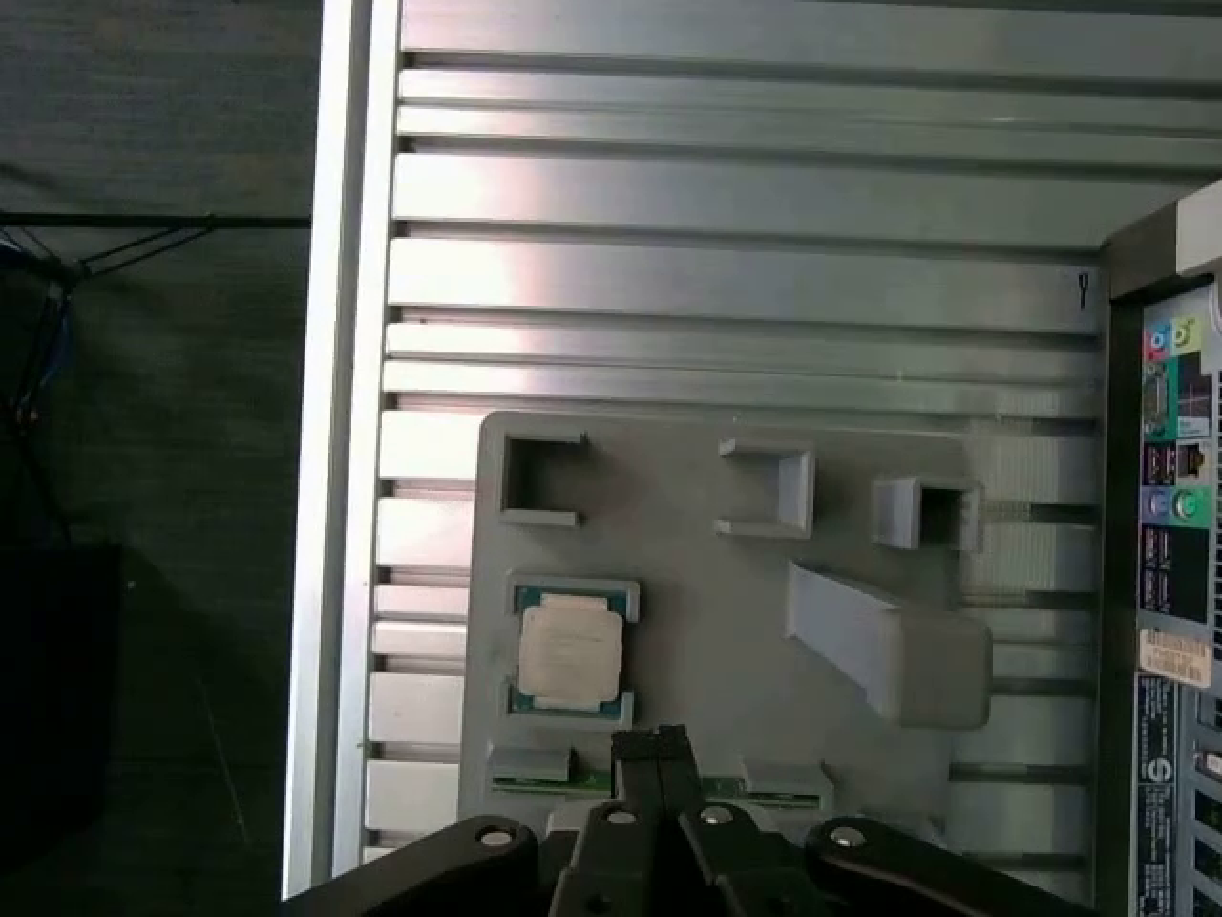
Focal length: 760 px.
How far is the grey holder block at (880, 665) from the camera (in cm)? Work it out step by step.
Physical span ≈ 2.9 cm
Edge pixels: (869, 702), (900, 604)
Span in the image = √((900 - 869)² + (702 - 604)²) = 103 px
Distance from the camera = focal length × physical span / span in the image = 760 × 2.9 / 103 = 21.4 cm
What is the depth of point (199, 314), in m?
1.212
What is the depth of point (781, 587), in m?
0.338
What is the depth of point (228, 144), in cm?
122.2
